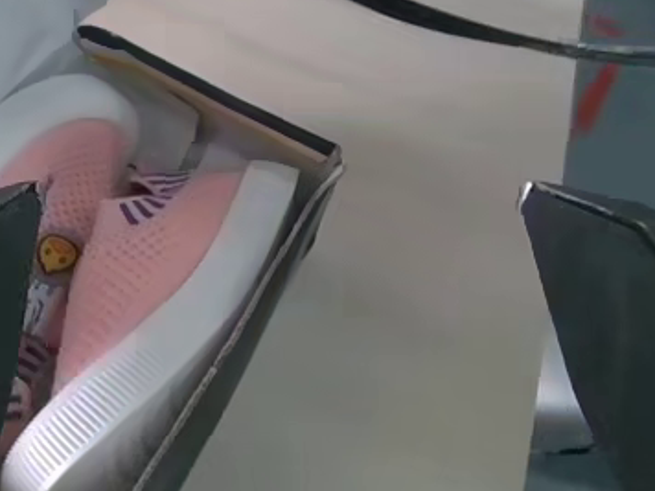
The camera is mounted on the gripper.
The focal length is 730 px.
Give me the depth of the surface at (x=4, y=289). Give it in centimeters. 8.2cm
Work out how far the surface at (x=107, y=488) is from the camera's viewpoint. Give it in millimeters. 191mm
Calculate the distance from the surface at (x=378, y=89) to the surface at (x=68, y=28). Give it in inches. 6.5in
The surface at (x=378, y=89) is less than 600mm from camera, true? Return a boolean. True
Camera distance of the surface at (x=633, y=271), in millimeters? 82mm
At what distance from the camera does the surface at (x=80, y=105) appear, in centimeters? 24.7cm
